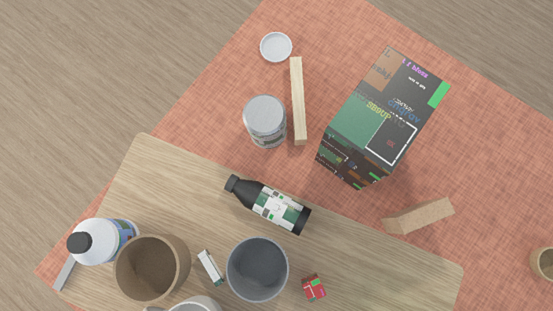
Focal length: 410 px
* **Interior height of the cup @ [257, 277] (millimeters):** 79
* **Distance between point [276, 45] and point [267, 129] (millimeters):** 223
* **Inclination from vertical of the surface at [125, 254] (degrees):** 2
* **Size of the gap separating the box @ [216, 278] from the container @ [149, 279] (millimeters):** 15
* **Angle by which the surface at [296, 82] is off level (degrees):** 0
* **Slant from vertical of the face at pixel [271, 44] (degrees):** 89
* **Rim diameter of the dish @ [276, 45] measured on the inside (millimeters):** 55
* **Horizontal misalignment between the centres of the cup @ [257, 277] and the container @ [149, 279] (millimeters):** 165
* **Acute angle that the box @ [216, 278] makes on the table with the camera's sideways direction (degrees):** 56
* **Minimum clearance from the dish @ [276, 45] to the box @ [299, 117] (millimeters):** 14
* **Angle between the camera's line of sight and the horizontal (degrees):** 81
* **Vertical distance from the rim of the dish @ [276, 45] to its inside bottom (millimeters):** 11
